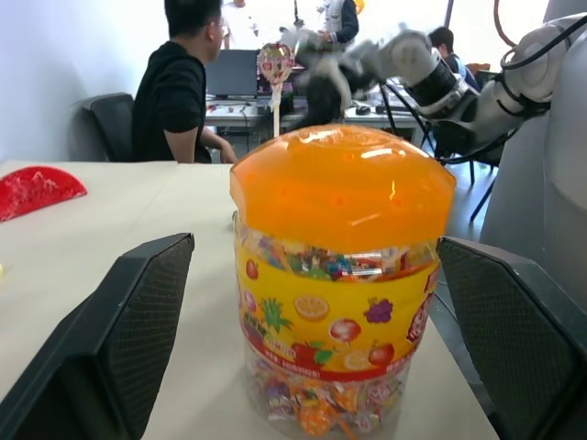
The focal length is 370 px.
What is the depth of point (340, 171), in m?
0.18
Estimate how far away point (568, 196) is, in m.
0.31
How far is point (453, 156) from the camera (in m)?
0.53
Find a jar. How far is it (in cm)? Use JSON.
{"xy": [343, 205], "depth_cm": 17.0}
